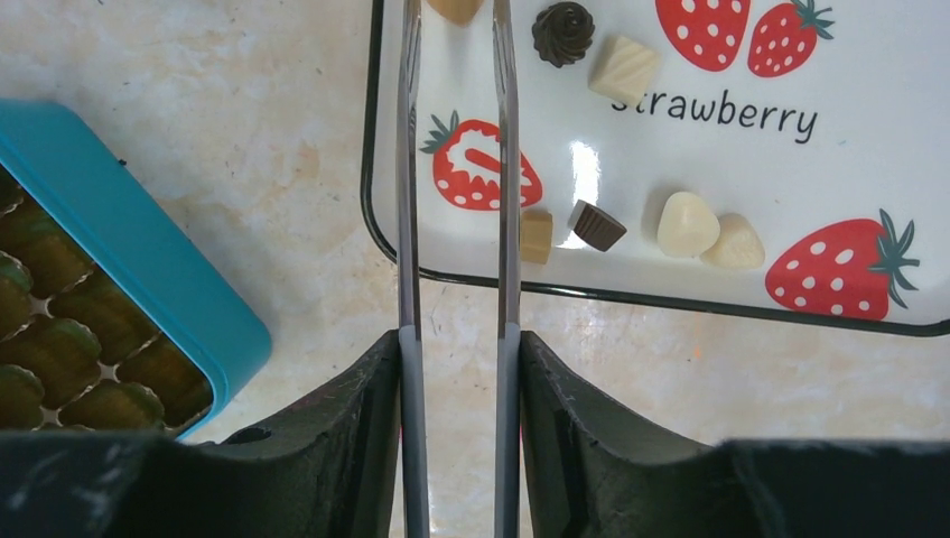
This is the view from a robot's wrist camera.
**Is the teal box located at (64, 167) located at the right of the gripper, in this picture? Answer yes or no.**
no

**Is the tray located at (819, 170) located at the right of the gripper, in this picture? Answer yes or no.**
yes

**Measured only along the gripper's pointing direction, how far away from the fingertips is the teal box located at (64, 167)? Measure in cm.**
10.3 centimeters

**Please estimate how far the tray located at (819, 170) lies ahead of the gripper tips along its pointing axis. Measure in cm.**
12.7 centimeters

